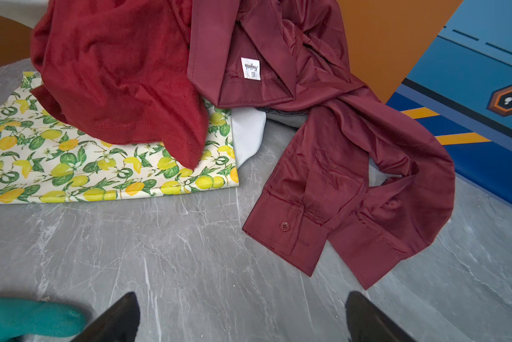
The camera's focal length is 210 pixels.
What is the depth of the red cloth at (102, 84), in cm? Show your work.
Physical size ≈ 16.7 cm
Edges: (42, 84), (192, 84)
Apparent size = 192 - 42 = 150 px
Distance = focal length * physical size / apparent size = 210 * 16.7 / 150 = 23.4 cm
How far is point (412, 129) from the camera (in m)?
0.29
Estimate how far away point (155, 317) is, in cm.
20.6
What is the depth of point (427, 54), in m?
0.34
